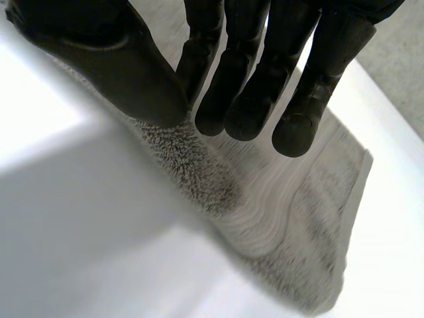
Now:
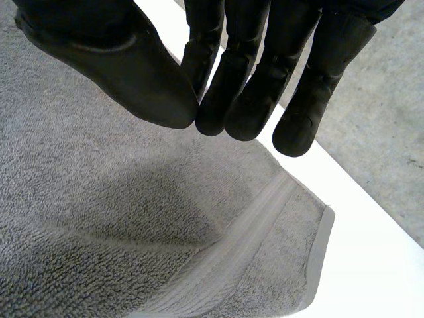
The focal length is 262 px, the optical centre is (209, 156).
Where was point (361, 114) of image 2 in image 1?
[412, 31]
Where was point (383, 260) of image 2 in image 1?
[407, 167]
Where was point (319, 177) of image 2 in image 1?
[358, 92]
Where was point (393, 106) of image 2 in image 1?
out of view
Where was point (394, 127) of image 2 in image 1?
out of view
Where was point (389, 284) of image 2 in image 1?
[409, 185]
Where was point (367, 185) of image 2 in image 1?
[401, 106]
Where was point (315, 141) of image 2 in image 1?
[357, 60]
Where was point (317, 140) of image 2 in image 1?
[359, 59]
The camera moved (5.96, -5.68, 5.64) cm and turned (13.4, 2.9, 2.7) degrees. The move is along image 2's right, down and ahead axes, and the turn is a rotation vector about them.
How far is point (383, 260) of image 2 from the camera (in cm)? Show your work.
In image 1: (407, 167)
Lens distortion: small
With the camera's turn undone = (407, 167) rotated by (-13.4, -2.9, -2.7) degrees = (395, 219)
Parallax in y = 219 - 260 = -41 px
Pixels from centre = 219 - 156 = 63 px
Depth = (focal length × move down - pixels from centre × move ahead) / parallax = (262 × (-5.68) - 63 × 5.64) / (-41) = (-1488.16 - 355.32) / (-41) = -1843.48 / (-41) = 45.0 cm
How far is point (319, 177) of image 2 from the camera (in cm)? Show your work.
In image 1: (358, 92)
Lens distortion: small
With the camera's turn undone = (358, 92) rotated by (-13.4, -2.9, -2.7) degrees = (335, 149)
Parallax in y = 149 - 177 = -28 px
Pixels from centre = 149 - 156 = -7 px
Depth = (focal length × move down - pixels from centre × move ahead) / parallax = (262 × (-5.68) - (-7) × 5.64) / (-28) = (-1488.16 - (-39.48)) / (-28) = -1448.68 / (-28) = 51.7 cm
